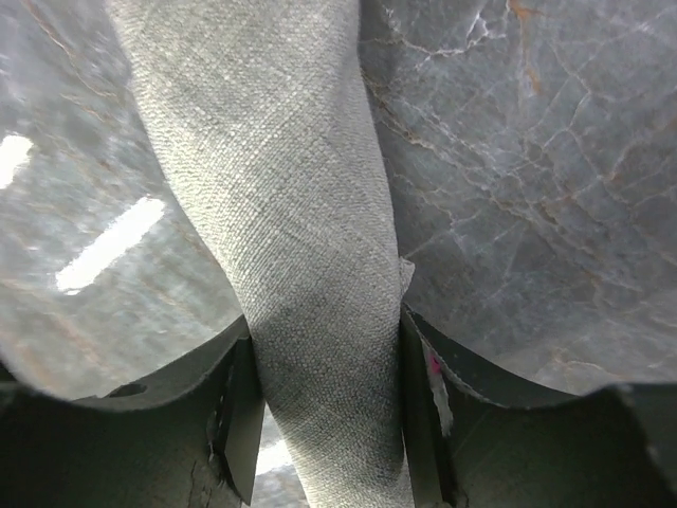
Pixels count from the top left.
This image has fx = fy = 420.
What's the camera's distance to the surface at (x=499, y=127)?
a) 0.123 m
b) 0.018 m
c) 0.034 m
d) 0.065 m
a
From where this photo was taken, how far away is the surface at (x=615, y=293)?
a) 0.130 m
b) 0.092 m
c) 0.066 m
a
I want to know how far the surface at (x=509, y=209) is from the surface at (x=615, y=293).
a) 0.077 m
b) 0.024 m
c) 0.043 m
c
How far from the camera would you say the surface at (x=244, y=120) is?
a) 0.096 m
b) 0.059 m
a
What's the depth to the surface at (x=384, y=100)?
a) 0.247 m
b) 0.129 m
b
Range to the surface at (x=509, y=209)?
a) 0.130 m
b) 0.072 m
a
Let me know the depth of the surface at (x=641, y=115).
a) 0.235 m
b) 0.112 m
b
